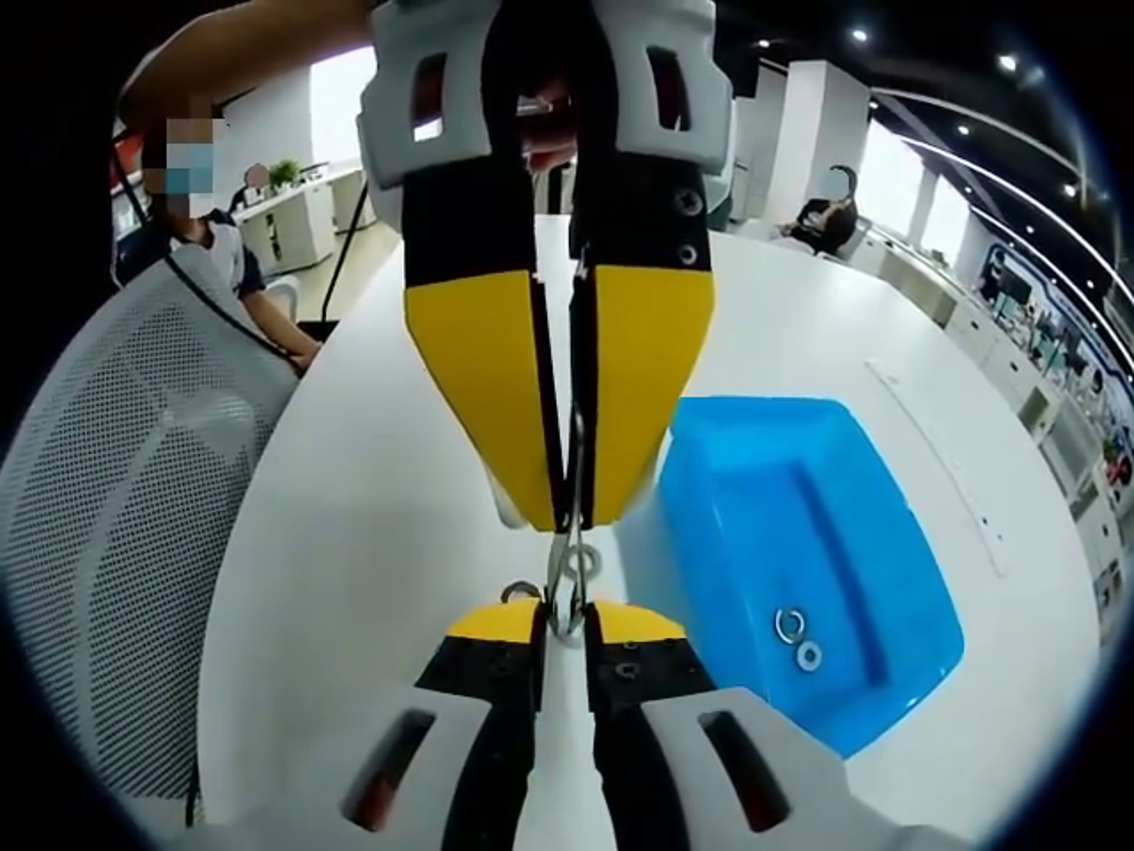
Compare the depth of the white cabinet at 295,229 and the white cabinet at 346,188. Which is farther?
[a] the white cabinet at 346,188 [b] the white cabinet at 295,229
[a]

